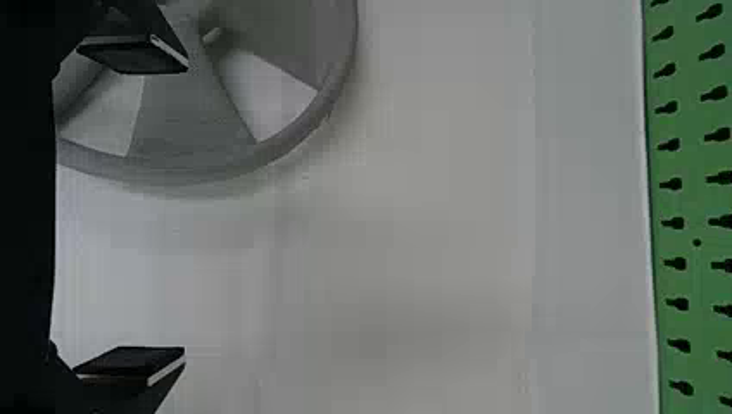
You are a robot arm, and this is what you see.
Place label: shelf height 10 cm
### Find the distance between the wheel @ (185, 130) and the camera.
roughly 279 mm

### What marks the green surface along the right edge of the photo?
Rows of dark keyhole-like shapes

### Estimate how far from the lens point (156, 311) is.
roughly 281 mm

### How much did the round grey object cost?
The photo can't show what it cost.

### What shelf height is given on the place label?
The label gives a shelf height of 10 cm.

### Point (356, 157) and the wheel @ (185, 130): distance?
roughly 145 mm

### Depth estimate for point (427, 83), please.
roughly 384 mm

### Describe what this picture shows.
A black two-fingered gripper is at the left over a pale surface, with a grey round wheel-like object at the top left and a green panel with dark slots at the right.

